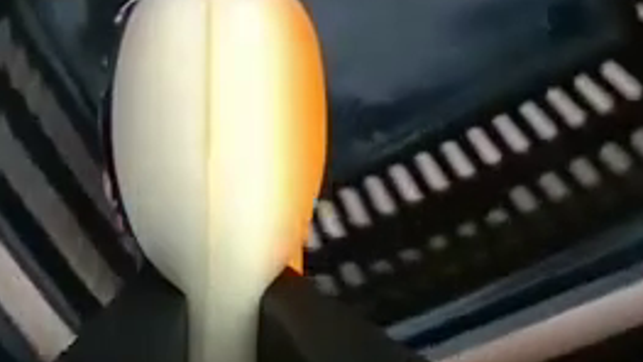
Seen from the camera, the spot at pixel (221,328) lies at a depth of 93 mm.
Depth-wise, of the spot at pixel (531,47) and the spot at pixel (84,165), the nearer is the spot at pixel (84,165).
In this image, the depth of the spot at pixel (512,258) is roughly 208 mm.
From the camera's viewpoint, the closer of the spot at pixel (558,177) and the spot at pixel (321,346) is the spot at pixel (321,346).
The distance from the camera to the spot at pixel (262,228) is 96 mm.
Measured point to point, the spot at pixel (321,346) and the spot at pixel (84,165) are 119 mm apart.
